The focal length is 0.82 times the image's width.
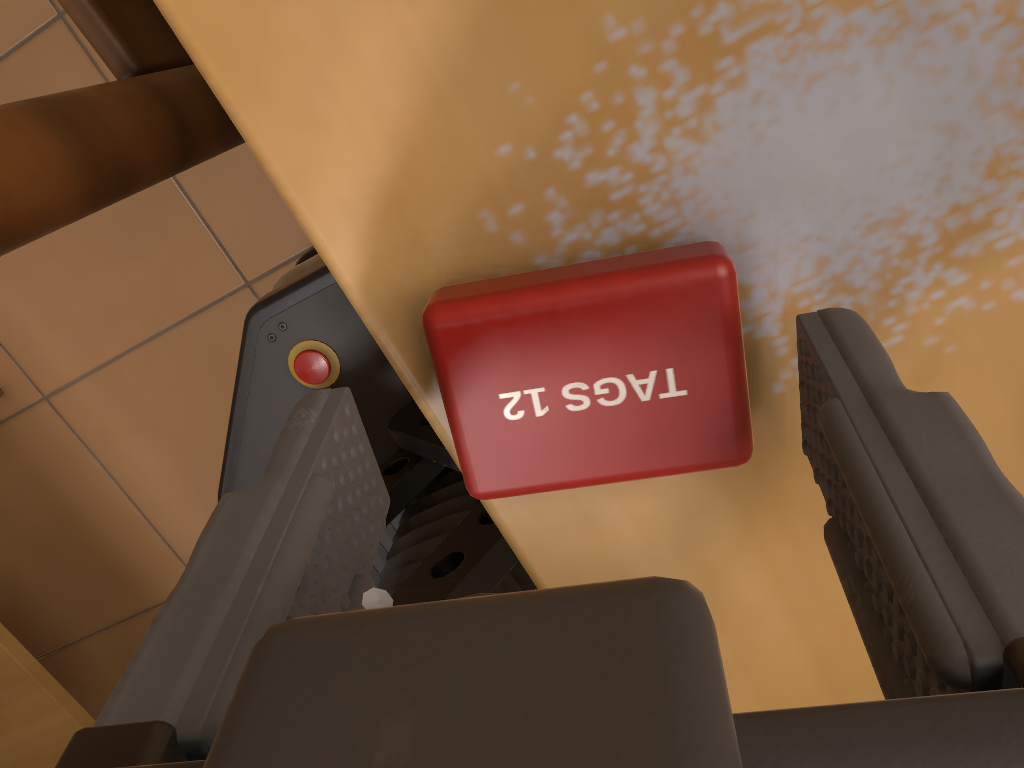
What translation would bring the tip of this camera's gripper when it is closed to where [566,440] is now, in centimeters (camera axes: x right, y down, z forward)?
(-0.1, 0.6, 1.1)

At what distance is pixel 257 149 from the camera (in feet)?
0.54

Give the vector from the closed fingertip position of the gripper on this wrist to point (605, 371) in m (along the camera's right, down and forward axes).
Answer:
(0.006, -0.008, 0.004)

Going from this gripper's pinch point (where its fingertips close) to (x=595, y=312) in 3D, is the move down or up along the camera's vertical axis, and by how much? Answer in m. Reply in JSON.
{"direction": "up", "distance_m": 0.019}

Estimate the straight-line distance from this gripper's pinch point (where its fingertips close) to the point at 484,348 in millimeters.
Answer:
22

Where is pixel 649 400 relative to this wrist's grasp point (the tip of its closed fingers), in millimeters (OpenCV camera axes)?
(15, -3, 6)

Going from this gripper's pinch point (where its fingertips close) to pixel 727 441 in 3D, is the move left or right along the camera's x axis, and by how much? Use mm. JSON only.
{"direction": "right", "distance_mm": 30}

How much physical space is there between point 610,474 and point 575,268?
0.04 m

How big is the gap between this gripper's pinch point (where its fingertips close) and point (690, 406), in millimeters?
23

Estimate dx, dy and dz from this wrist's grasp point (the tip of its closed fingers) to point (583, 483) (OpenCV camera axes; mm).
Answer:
(3, 15, 15)

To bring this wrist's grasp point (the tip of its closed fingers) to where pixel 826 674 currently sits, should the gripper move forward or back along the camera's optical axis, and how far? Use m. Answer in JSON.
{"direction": "forward", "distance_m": 0.051}

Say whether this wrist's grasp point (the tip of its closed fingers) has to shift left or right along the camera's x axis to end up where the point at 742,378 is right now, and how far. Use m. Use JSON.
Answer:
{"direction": "right", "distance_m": 0.032}

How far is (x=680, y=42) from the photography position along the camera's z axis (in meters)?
0.15

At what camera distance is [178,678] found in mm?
100

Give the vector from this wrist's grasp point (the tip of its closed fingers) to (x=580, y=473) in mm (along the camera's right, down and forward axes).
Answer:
(2, 12, 14)

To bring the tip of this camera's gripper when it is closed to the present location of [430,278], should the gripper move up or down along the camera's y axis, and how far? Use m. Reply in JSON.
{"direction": "up", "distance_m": 0.027}

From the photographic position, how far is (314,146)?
164 millimetres

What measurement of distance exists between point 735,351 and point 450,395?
0.181 feet

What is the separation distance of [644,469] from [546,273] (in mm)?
44

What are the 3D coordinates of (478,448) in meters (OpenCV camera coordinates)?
(-0.007, 0.013, 0.171)
